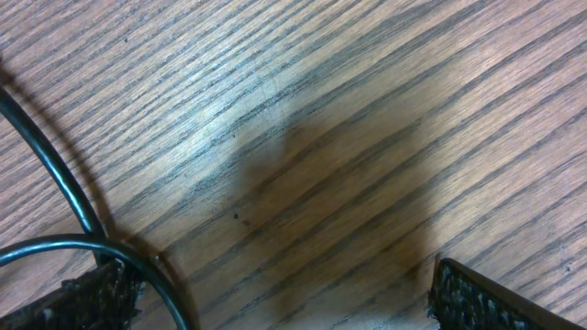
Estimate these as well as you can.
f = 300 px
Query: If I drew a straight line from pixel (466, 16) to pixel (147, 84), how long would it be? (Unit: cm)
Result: 9.9
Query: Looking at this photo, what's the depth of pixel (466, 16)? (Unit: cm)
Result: 8.9
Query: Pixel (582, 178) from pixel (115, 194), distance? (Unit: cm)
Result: 14.7
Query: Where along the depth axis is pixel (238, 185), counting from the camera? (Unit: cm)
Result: 9.3
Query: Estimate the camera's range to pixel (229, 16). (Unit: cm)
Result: 8.9
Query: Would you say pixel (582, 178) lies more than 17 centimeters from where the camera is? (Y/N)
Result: N
